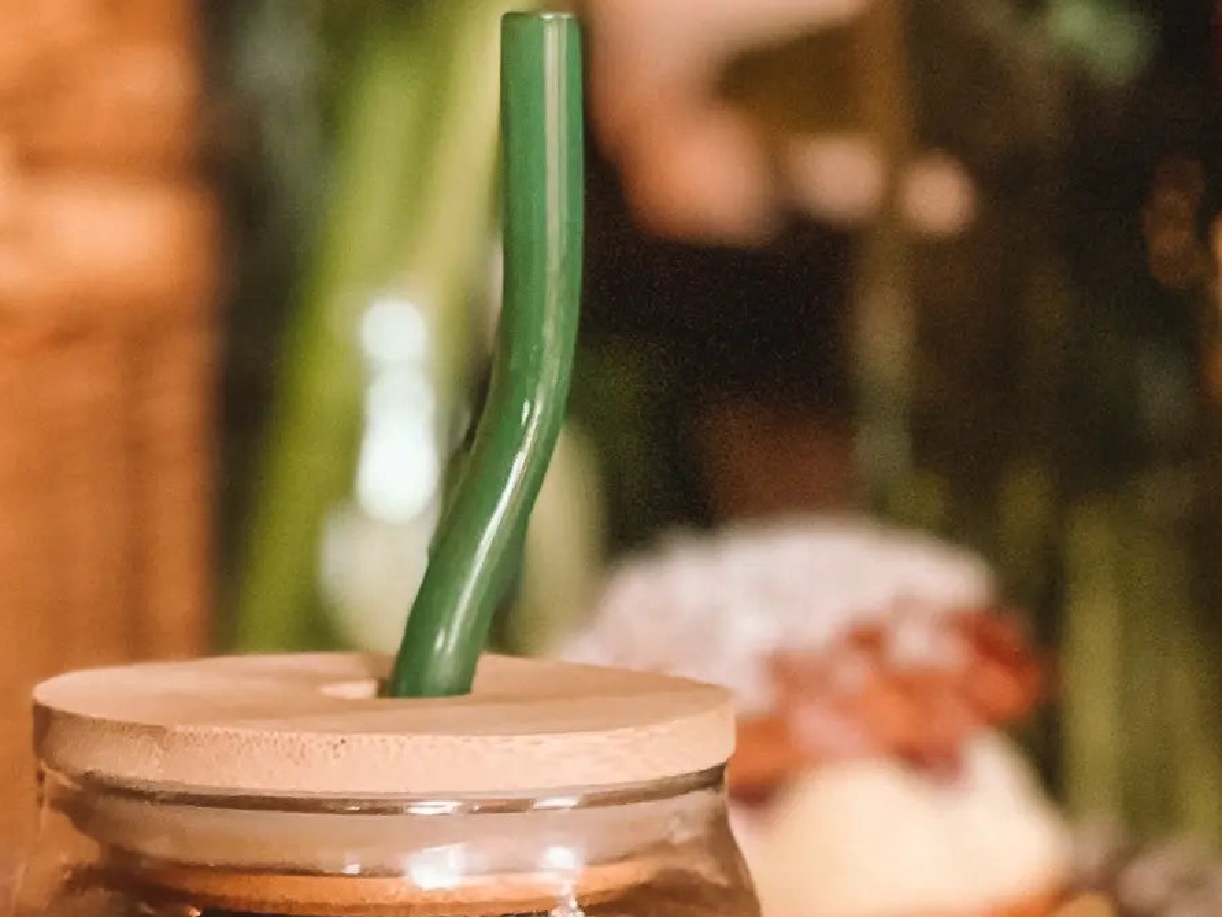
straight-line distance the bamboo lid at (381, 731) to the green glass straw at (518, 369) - 1.7 in.
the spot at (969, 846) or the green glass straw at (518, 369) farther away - The spot at (969, 846).
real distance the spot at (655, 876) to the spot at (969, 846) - 9.5 in.
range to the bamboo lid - 18.2 in.
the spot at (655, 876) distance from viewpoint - 19.0 in.
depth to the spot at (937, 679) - 27.9 in.
